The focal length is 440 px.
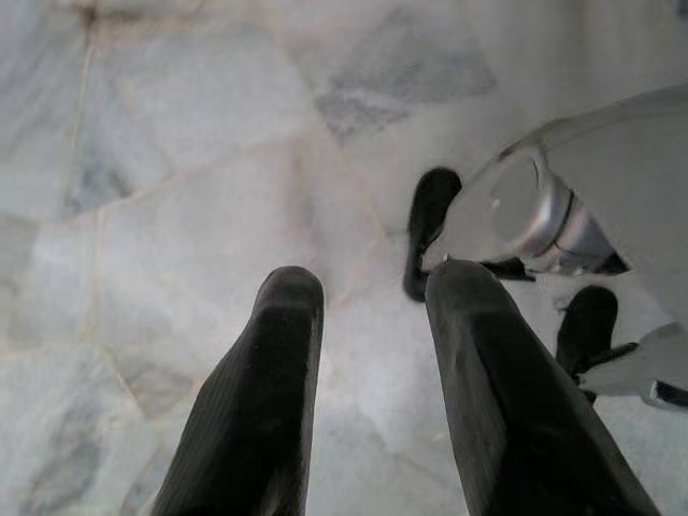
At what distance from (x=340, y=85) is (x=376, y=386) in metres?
0.44

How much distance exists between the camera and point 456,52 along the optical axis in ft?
2.01

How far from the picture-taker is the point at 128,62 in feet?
2.04

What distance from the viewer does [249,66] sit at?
618mm

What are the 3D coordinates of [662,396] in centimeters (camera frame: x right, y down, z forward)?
(24.7, 10.9, 33.8)

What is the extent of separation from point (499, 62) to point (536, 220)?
44.6 cm

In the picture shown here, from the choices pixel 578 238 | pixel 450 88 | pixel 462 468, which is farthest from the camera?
pixel 450 88

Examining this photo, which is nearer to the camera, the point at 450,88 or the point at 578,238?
the point at 578,238

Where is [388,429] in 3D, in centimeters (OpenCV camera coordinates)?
(6.3, 26.1, 65.6)

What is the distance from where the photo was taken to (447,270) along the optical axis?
0.10 metres

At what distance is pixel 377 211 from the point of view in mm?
633

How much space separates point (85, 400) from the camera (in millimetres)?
653

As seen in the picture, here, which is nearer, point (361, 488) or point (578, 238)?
point (578, 238)

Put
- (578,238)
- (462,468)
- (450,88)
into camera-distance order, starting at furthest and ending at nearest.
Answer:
(450,88) > (578,238) > (462,468)

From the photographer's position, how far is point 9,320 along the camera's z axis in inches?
25.47

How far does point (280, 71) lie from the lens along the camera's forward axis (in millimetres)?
618

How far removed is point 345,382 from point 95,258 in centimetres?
41.5

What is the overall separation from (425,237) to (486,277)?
520 millimetres

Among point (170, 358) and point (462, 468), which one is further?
point (170, 358)

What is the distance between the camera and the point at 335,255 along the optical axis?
0.64 metres

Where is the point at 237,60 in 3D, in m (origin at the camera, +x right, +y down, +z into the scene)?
(-0.157, -0.280, 0.618)

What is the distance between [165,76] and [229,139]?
0.419 feet

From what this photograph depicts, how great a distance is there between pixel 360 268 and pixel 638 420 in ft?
1.59
